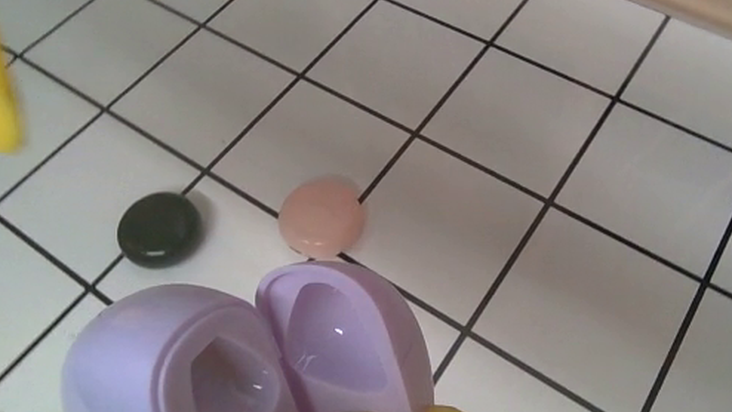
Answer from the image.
Roughly how far is the shut black case at (157,228) from the open lavender charging case at (224,387) in the actual scene? -> About 29 cm, straight-line.
Let me check the distance from the white tiled table at (639,239) to the shut pink case at (322,215). -> Roughly 19 cm in a straight line.
Can the hand, opened 2 cm, get around the shut black case at (157,228)? (Y/N) -> N
How far off is the white tiled table at (639,239) from whoever took this picture? -> Looks like 35 cm.
How far from the camera would you say the shut pink case at (322,215) is? -> 34 cm, roughly.
